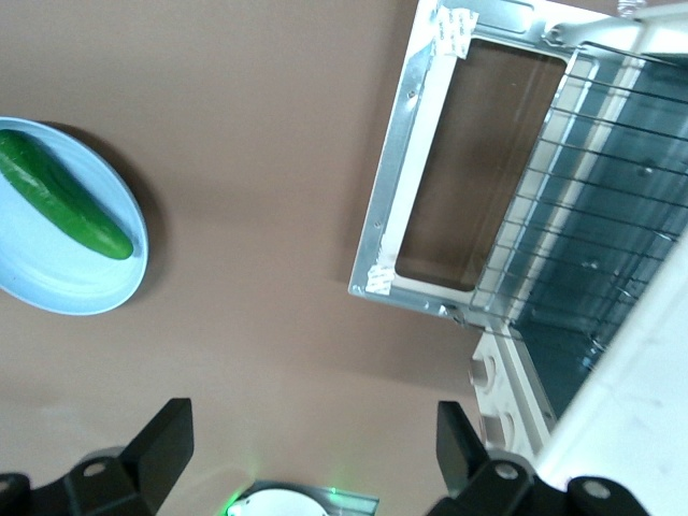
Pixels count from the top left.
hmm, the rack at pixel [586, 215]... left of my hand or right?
Right.
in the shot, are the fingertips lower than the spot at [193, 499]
No.
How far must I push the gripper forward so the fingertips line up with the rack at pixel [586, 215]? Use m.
0.230m.
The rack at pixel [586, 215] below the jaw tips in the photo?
No.
